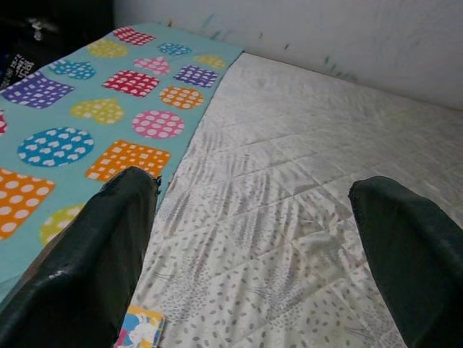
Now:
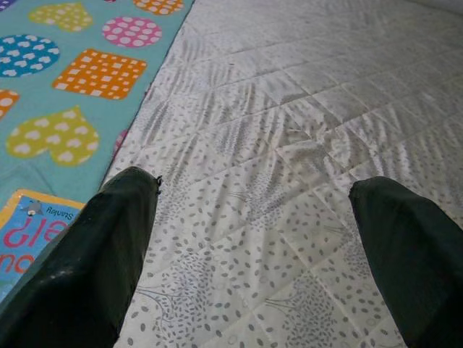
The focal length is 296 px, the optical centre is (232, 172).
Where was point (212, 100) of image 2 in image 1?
[230, 190]
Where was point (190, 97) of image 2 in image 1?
[210, 187]
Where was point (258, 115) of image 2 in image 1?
[273, 206]
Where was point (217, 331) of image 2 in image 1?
out of view
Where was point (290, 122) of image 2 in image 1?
[304, 213]
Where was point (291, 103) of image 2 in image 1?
[304, 193]
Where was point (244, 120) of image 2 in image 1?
[260, 211]
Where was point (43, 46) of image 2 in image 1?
[79, 138]
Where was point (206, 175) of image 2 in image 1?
[226, 268]
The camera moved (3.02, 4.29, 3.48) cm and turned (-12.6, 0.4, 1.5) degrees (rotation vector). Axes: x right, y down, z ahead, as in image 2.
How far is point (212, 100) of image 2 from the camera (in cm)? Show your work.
Match in image 1: (230, 190)
Lens distortion: small
With the camera's turn undone = (230, 190) rotated by (12.6, -0.4, -1.5) degrees = (228, 125)
Parallax in y = 125 - 100 = 25 px
Pixels from centre = 125 - 172 = -47 px
Depth = (focal length · move down - pixels from centre · move ahead) / parallax = (296 · 4.29 - (-47) · 3.48) / 25 = (1269.84 - (-163.56)) / 25 = 1433.4 / 25 = 57.3 cm
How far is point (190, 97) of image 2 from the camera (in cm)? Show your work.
Match in image 1: (210, 187)
Lens distortion: small
With the camera's turn undone = (210, 187) rotated by (12.6, -0.4, -1.5) degrees = (207, 122)
Parallax in y = 122 - 97 = 25 px
Pixels from centre = 122 - 172 = -50 px
Depth = (focal length · move down - pixels from centre · move ahead) / parallax = (296 · 4.29 - (-50) · 3.48) / 25 = (1269.84 - (-174)) / 25 = 1443.84 / 25 = 57.8 cm
